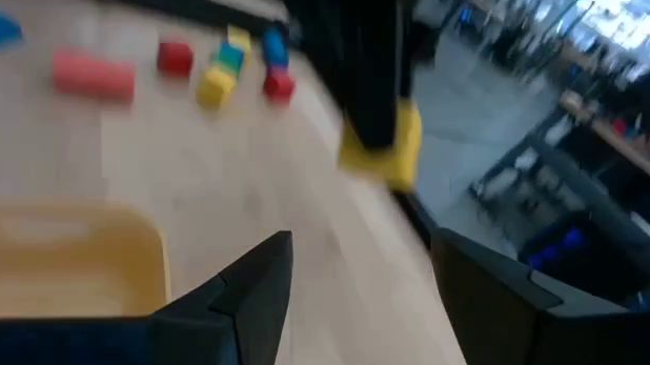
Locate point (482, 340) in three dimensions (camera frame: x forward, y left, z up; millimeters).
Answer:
(71, -33, -33)

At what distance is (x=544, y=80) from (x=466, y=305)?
5255 millimetres

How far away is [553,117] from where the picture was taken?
2.214 m

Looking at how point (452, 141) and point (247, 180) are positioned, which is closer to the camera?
point (247, 180)

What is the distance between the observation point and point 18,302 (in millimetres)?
179

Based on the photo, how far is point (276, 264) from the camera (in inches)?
3.28

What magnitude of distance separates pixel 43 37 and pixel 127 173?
181mm

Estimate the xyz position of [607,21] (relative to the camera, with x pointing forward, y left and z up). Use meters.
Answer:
(3.815, -3.189, 1.819)

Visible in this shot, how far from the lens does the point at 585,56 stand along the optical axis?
3990 millimetres

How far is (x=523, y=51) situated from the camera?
14.467ft

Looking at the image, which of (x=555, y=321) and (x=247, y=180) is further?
(x=247, y=180)

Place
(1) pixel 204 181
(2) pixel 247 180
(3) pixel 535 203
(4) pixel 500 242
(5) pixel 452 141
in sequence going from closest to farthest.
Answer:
(1) pixel 204 181, (2) pixel 247 180, (4) pixel 500 242, (3) pixel 535 203, (5) pixel 452 141

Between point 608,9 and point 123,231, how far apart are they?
207.44 inches

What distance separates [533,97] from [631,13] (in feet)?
3.933

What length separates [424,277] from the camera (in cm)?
35.0

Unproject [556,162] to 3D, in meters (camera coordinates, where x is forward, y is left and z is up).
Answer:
(2.145, -1.472, 0.127)

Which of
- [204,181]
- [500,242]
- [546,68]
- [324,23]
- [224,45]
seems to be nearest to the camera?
[324,23]

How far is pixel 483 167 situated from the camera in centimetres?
291.0

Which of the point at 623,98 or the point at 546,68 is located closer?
the point at 623,98

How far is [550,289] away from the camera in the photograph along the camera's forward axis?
6.6 centimetres

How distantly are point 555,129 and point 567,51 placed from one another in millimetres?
2602

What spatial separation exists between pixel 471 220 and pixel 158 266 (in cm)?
232.5

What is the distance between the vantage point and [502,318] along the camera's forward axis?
0.211 feet
